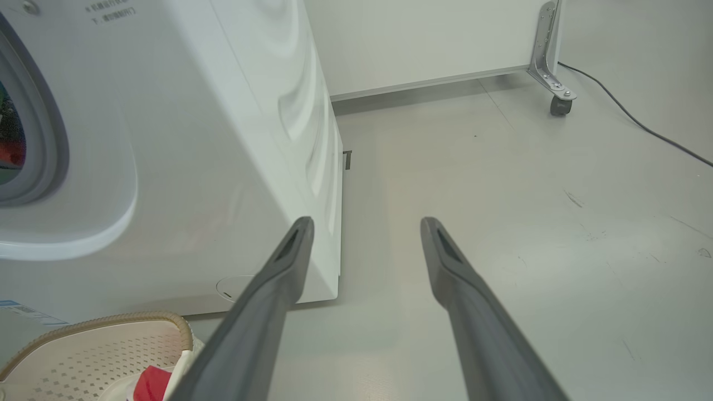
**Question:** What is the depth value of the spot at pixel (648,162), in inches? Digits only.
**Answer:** 20.5

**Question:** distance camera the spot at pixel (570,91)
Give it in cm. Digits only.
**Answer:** 66.0

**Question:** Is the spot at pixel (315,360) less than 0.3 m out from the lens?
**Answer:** No

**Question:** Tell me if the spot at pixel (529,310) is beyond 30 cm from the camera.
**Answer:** Yes

